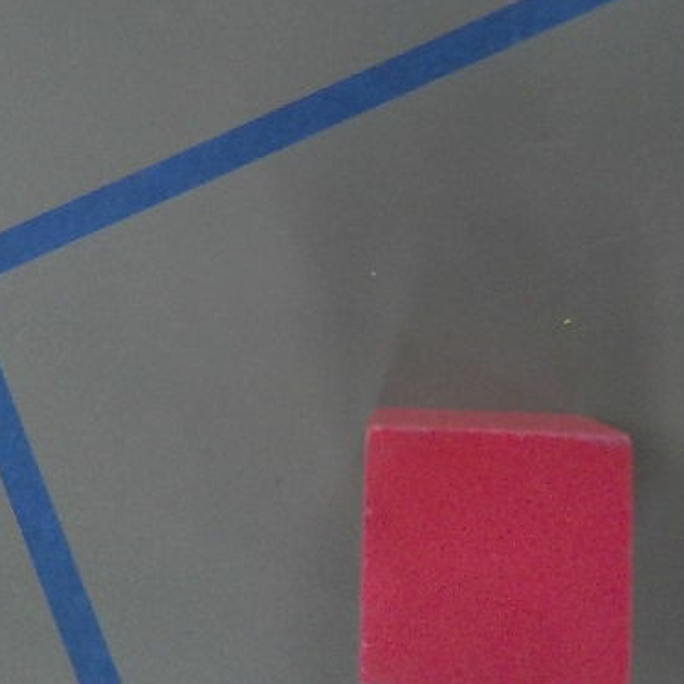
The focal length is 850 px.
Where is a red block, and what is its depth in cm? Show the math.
Position in the image: (499, 512)
Opposite edges: (363, 550), (629, 559)
Span in pixels = √((629 - 363)² + (559 - 550)²) = 266 px
Physical span ≈ 5.0 cm
Distance = focal length · physical span / span in pixels = 850 · 5.0 / 266 = 16.0 cm
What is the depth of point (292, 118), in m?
0.221
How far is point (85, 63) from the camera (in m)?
0.226
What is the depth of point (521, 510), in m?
0.163
